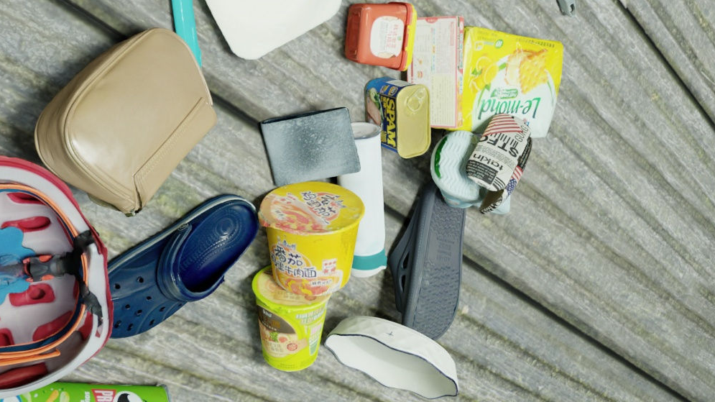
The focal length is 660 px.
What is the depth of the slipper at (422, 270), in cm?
104.3
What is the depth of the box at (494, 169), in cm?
95.3
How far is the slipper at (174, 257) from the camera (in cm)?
82.5
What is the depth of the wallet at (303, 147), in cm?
88.4
